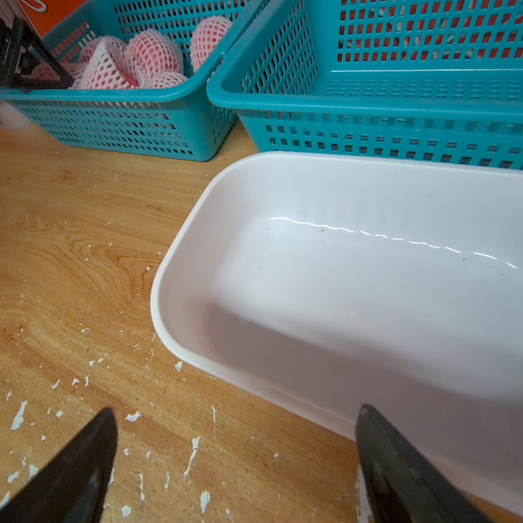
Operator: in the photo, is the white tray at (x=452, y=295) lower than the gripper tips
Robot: No.
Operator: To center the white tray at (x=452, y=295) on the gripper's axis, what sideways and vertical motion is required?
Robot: Right by 148mm and down by 27mm.
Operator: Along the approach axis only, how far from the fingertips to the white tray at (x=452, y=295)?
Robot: 110mm.
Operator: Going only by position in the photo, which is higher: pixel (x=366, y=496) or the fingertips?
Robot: The fingertips.
